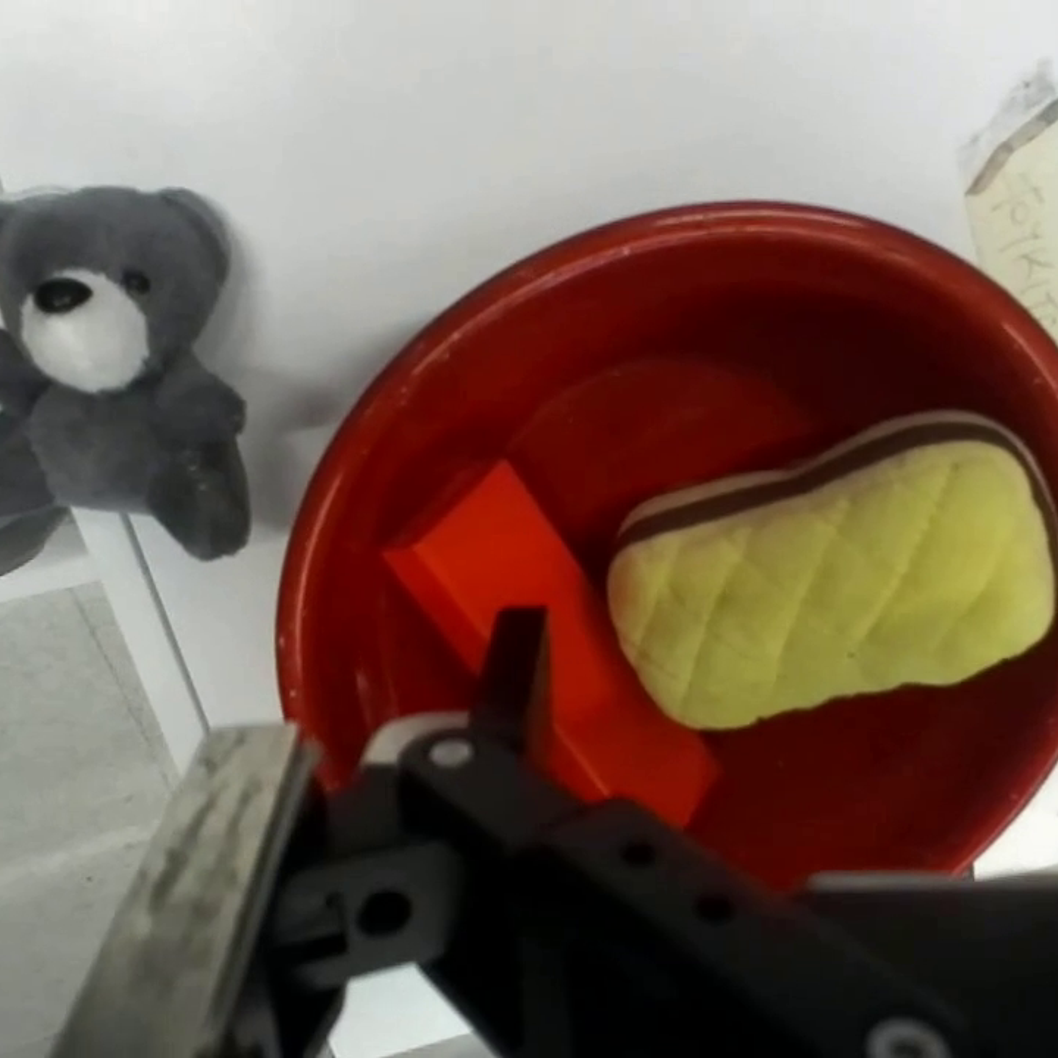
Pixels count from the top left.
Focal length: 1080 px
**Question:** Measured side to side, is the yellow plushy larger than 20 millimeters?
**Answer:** Yep

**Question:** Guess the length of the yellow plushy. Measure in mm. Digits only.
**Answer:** 86

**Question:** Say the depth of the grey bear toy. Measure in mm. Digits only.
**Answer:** 175

